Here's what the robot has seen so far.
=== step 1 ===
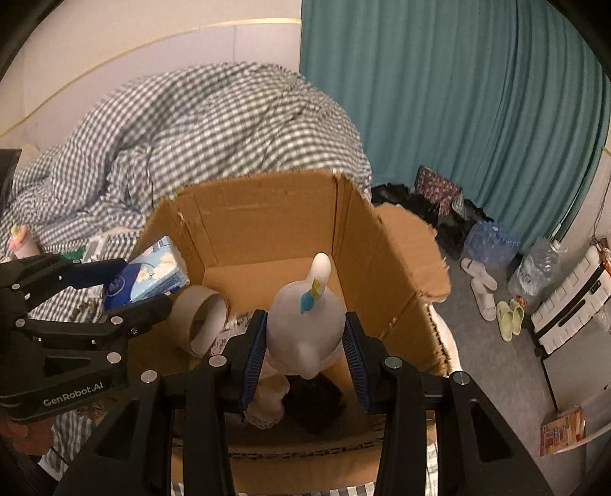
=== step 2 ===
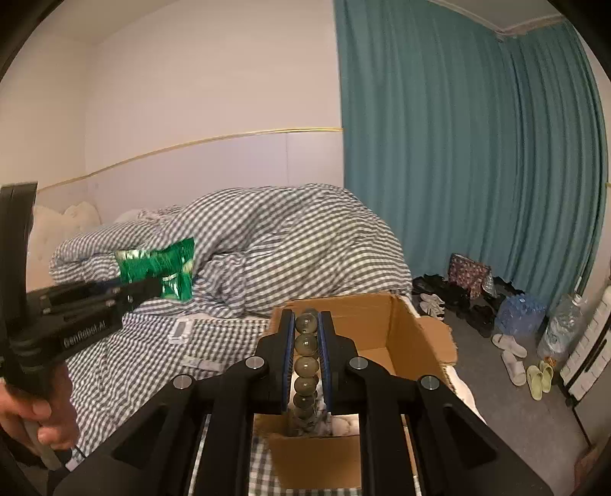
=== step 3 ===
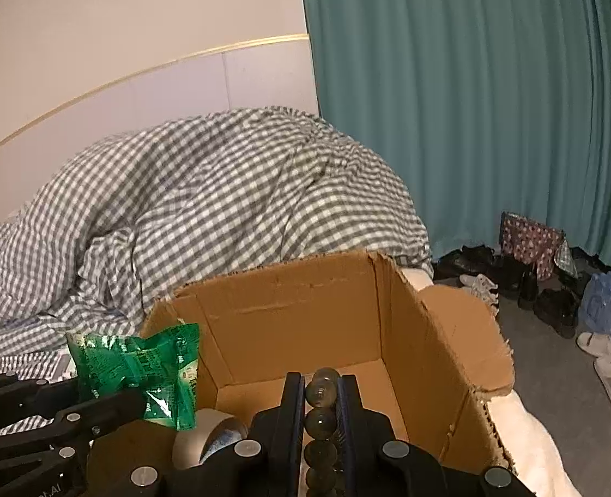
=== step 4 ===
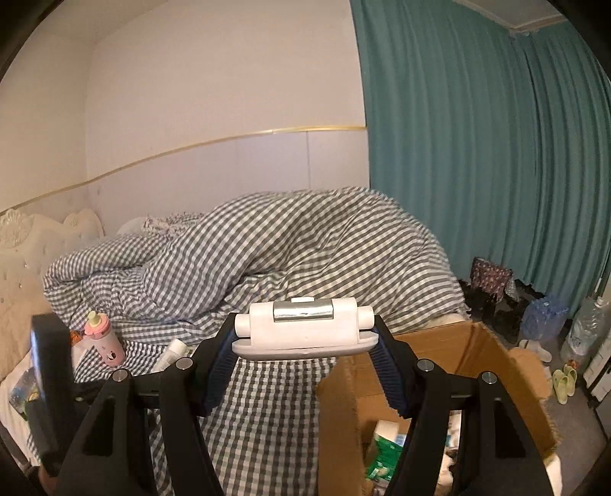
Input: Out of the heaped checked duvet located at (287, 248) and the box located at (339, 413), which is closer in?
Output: box
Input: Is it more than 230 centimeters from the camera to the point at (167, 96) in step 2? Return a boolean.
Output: False
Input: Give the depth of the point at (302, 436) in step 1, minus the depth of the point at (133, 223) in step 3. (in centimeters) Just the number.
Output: -31.3
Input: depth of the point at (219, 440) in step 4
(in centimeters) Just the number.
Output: 30.1
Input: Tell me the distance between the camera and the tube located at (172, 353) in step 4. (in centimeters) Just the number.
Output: 21.6
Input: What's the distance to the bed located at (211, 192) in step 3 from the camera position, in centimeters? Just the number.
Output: 49.2
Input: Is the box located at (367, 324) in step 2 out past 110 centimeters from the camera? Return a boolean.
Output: False
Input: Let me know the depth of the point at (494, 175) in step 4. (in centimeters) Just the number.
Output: 122.5
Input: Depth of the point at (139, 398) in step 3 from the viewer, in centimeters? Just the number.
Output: 15.1
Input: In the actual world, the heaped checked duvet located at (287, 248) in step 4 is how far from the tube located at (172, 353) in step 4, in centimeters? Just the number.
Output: 33.2
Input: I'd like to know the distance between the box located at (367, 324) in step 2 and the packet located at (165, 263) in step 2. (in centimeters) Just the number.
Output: 39.3
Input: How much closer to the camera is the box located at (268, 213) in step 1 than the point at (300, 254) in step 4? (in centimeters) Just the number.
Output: 21.6
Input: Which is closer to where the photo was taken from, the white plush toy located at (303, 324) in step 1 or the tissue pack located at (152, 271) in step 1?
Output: white plush toy
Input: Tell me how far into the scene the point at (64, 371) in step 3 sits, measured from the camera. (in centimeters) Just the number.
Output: 44.6
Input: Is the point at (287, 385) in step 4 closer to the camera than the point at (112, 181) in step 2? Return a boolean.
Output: True
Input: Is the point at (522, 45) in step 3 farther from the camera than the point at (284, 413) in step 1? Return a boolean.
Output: True
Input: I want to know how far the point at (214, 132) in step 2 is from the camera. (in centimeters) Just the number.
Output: 123.1
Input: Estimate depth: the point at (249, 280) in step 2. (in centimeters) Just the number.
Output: 57.4
